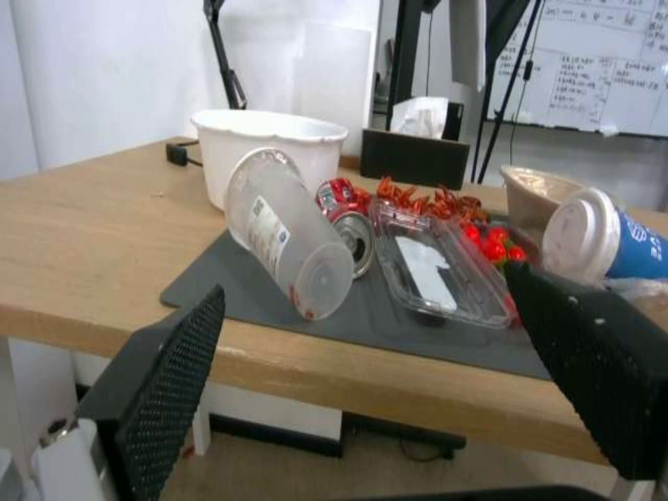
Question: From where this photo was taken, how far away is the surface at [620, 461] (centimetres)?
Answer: 7.2

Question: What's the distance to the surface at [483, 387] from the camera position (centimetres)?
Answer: 23.3

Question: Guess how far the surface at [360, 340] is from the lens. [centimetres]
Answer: 26.2

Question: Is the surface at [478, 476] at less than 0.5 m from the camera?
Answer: no

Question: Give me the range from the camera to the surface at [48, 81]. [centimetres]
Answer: 86.7

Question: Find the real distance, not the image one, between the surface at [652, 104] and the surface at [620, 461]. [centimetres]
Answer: 316.8

